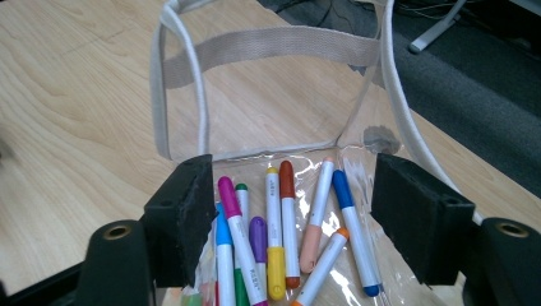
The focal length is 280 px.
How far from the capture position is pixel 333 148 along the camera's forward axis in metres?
0.358

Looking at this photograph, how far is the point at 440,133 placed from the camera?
1.288ft

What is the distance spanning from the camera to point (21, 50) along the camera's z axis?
1.241 ft

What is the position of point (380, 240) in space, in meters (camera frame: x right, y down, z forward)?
(0.123, 0.097, 0.307)

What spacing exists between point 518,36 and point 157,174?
2.156m

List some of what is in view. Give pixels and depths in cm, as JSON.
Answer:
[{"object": "markers", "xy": [274, 235], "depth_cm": 28.0}]

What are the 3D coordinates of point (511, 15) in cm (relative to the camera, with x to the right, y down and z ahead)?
(137.7, -78.6, 158.0)

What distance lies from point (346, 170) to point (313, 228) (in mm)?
91

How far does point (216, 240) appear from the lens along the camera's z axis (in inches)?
10.80

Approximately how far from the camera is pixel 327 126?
37.5 cm

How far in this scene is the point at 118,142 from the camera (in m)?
0.328

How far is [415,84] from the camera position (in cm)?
134.6

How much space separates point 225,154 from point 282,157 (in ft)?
0.230

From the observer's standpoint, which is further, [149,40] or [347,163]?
[149,40]

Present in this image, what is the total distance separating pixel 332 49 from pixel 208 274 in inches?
9.10

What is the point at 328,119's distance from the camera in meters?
0.381

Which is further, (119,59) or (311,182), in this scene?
(119,59)

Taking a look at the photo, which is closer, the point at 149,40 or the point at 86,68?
the point at 86,68
